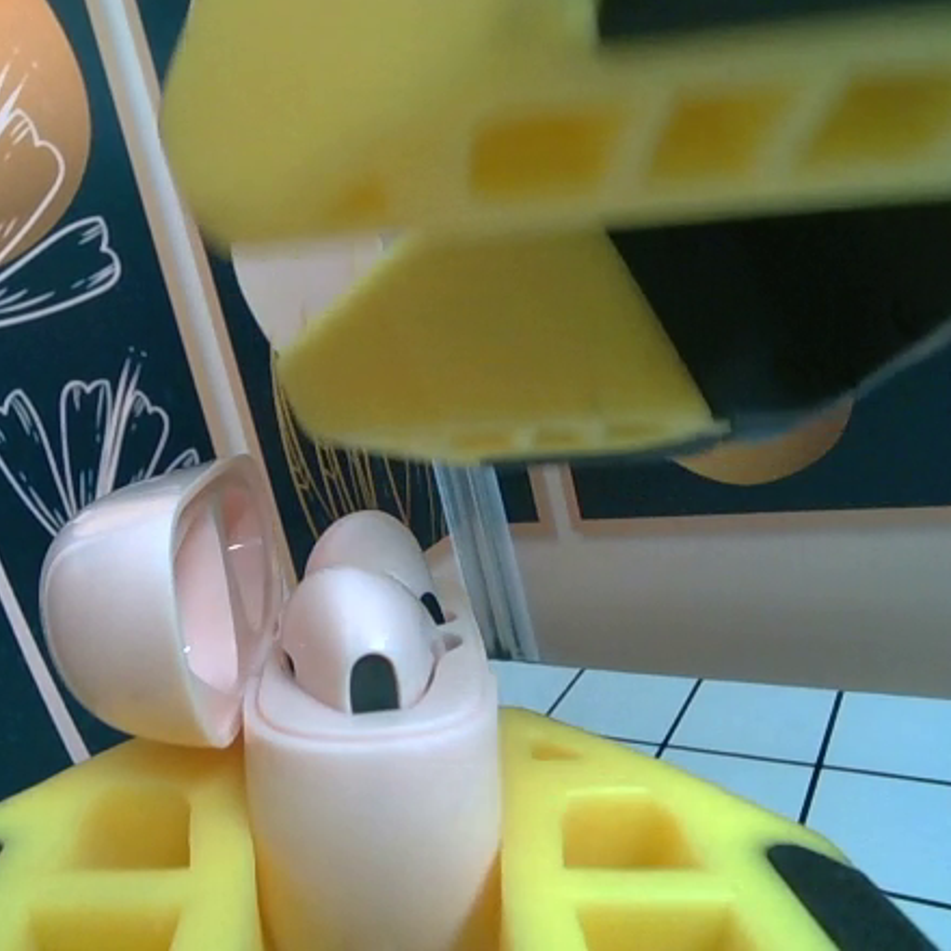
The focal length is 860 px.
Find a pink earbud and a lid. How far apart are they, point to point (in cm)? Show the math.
Pink earbud: pixel (359, 636), depth ~ 6.4 cm
Lid: pixel (163, 573), depth ~ 6.4 cm
Offset across the image ~ 1.5 cm
Depth offset = 6.4 - 6.4 = 0.0 cm
Distance = sqrt(offset across the image**2 + depth offset**2) = sqrt(1.5**2 + 0.0**2) = 1.5 cm
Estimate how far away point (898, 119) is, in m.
0.06
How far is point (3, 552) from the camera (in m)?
0.48
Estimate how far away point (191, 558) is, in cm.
7.3
